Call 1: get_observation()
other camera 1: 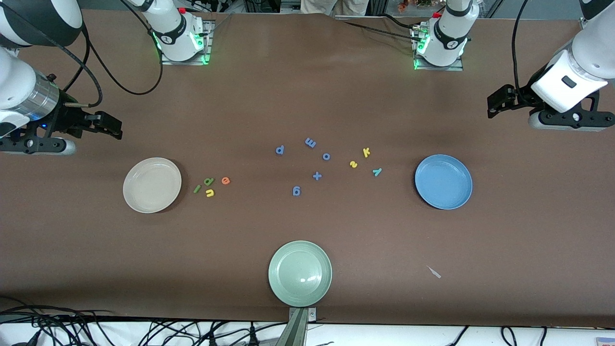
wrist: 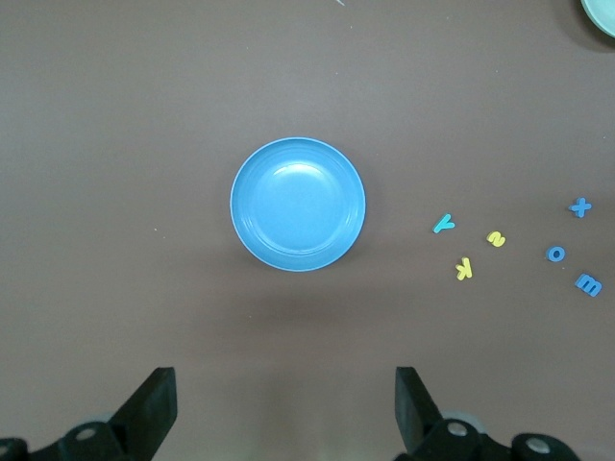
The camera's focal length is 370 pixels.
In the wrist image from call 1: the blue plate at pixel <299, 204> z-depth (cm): 56.3
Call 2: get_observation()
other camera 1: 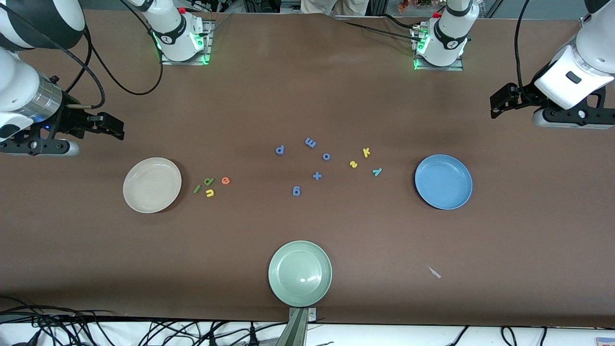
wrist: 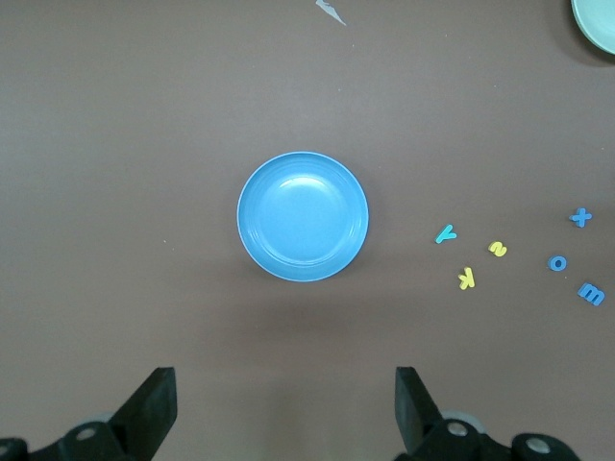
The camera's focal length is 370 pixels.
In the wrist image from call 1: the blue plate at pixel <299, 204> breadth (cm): 19.8
